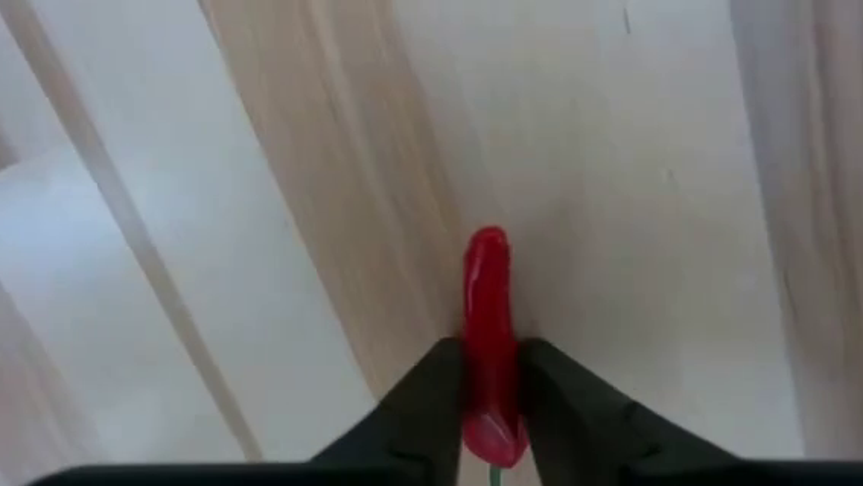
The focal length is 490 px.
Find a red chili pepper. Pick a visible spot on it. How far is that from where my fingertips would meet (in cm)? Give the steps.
Where the fingertips would meet: pixel (493, 361), depth ~ 10.9 cm
Red chili pepper: pixel (493, 431), depth ~ 10.1 cm
Forward = object depth - fingertip depth = 10.1 - 10.9 = -0.8 cm
Right of the fingertips ~ -0.1 cm
Down from the fingertips ~ 1.3 cm
Straight-line distance = sqrt(forward**2 + right**2 + down**2) = sqrt((-0.8)**2 + (-0.1)**2 + 1.3**2) = 1.5 cm
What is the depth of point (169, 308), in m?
0.124
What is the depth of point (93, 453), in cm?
15.0
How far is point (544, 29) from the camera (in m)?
0.086
